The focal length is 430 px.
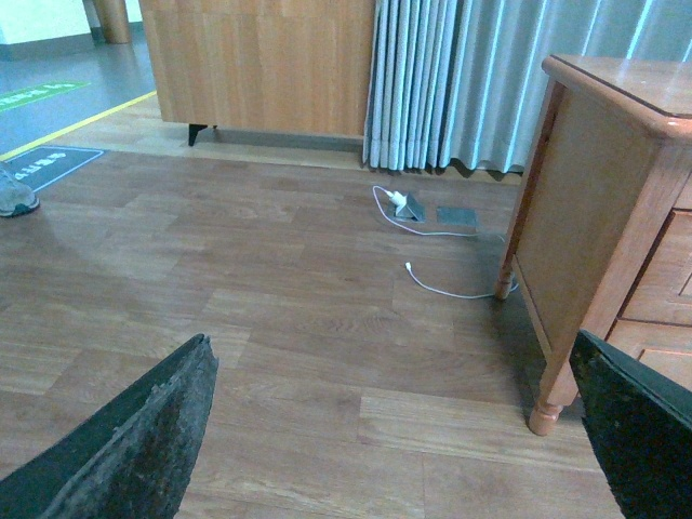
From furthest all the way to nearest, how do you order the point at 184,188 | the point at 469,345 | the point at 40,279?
the point at 184,188, the point at 40,279, the point at 469,345

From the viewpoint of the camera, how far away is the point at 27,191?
4.413 feet

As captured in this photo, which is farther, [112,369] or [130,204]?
[130,204]

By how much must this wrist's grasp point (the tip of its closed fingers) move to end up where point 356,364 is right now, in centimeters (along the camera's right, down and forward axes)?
(1.1, 17.4, 74.7)

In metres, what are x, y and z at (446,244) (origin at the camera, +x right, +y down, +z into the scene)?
(0.289, -0.059, 1.245)

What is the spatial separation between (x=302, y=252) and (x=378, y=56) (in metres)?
0.756

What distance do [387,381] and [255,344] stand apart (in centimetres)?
27.9

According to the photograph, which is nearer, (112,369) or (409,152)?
(112,369)

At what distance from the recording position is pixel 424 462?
2.209ft

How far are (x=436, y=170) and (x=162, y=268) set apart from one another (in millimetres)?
1110

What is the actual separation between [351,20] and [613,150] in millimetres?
1269

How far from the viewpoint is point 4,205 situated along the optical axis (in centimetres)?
127.5

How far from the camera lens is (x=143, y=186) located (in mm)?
1493

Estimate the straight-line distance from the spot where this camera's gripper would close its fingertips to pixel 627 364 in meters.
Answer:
0.050

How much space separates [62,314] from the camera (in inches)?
37.07

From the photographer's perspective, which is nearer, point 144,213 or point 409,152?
point 144,213

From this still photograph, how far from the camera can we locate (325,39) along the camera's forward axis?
1.559 m

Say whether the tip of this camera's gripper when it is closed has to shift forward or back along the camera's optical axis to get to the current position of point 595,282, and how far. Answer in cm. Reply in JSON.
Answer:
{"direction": "forward", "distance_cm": 43.2}

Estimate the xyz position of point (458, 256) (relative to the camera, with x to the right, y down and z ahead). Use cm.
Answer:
(31.2, -2.4, 119.1)

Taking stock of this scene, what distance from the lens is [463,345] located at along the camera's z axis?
90.3 cm

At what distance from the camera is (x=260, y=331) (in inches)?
36.24

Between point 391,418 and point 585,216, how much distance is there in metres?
0.442

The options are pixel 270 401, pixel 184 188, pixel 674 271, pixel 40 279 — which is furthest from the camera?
pixel 184 188

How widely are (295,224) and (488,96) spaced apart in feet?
2.778

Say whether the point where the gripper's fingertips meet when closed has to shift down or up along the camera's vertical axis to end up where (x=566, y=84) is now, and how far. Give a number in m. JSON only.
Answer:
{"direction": "up", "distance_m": 0.299}

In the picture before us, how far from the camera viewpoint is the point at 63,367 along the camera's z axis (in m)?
0.819

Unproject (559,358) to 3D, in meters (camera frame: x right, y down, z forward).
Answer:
(0.314, 0.137, 0.630)
